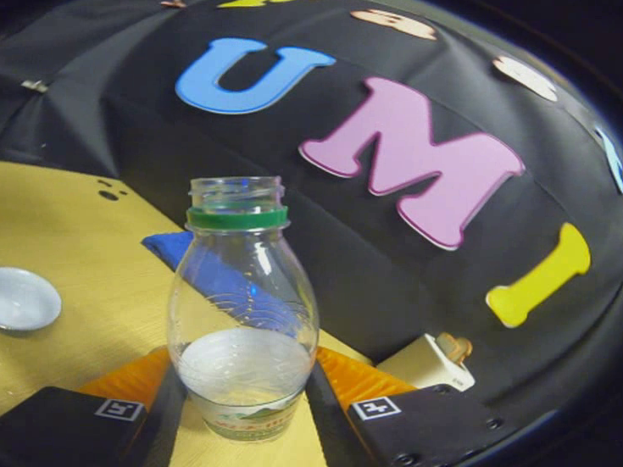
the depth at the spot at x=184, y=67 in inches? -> approximately 17.9 inches
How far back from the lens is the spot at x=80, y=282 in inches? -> approximately 9.8 inches
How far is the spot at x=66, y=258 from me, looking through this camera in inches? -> approximately 10.2 inches
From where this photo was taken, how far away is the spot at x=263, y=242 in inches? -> approximately 3.8 inches
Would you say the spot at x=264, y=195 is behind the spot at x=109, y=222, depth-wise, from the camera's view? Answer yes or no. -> no
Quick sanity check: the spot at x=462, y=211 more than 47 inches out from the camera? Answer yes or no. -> no
